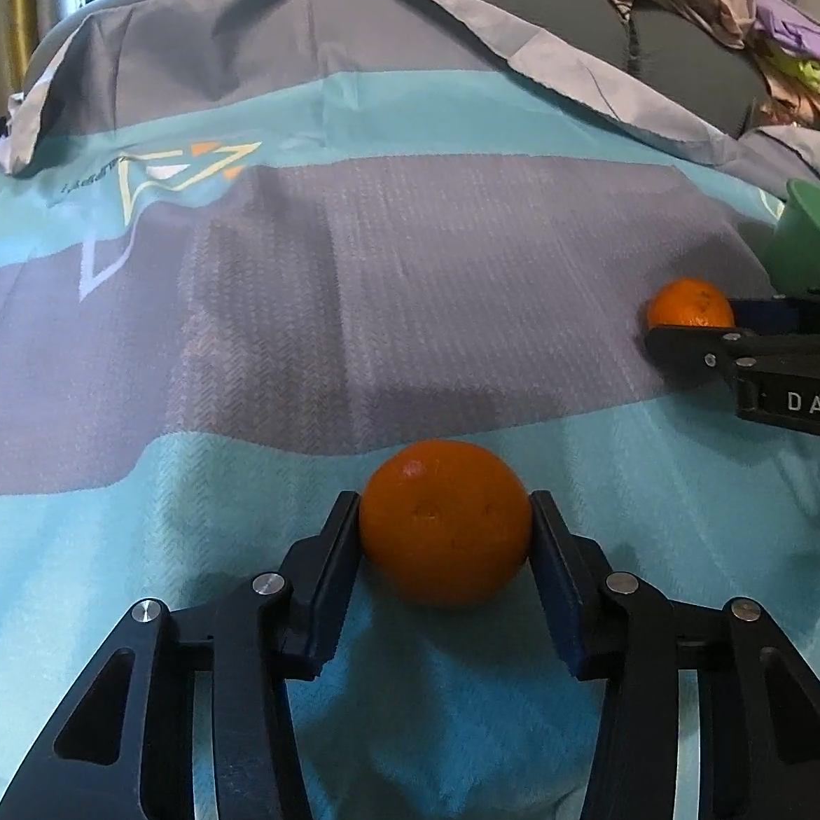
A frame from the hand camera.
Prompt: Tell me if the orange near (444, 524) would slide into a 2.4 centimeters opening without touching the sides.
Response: No

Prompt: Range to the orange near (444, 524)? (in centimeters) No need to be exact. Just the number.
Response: 9

